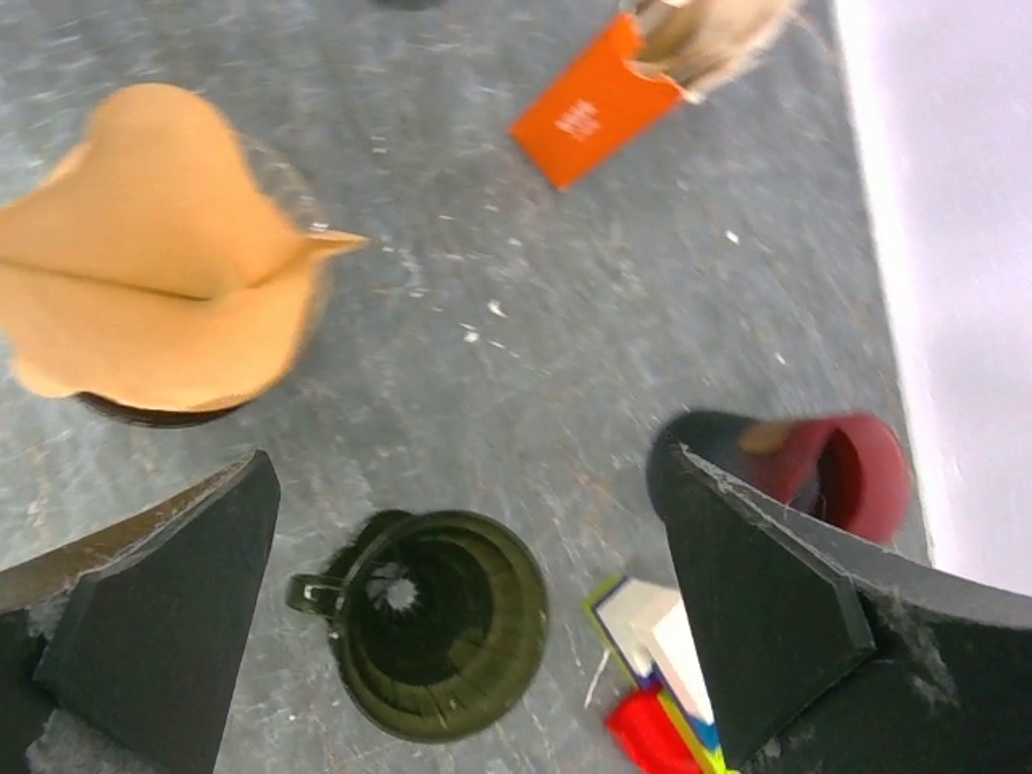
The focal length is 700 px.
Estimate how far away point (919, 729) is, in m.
0.064
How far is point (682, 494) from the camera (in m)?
0.134
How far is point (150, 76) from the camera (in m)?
0.375
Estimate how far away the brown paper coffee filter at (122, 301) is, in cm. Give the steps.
Actual size ≈ 9.0 cm
Edge pixels: (27, 387), (256, 182)
Size in pixels = √((256 - 27)² + (387 - 182)²) = 307 px
Depth = focal length × actual size / size in pixels = 700 × 9.0 / 307 = 20.5 cm
